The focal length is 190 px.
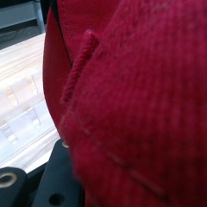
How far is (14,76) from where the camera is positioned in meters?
0.398

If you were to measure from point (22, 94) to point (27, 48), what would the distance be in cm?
19.4

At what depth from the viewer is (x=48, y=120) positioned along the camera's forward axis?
0.280 metres

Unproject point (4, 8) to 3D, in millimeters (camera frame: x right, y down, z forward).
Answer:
(-891, -854, 1599)

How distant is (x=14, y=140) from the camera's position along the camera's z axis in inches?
10.99

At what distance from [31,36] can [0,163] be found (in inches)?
78.96

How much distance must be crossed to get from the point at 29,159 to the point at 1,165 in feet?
0.130

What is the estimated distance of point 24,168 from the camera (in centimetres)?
24.9

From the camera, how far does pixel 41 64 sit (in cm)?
43.6

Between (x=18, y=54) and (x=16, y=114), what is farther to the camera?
(x=18, y=54)

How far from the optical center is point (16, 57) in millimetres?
455

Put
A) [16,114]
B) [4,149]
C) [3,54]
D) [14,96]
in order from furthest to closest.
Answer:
1. [3,54]
2. [14,96]
3. [16,114]
4. [4,149]

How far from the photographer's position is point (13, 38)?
6.375 ft

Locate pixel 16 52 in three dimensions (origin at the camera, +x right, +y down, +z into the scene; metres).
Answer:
(-0.230, -0.136, 0.473)

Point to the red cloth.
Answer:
(179,107)

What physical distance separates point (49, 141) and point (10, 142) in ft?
0.197

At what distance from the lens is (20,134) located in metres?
0.266

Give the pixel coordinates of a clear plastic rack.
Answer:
(8, 125)

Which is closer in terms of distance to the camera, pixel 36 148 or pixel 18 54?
pixel 36 148
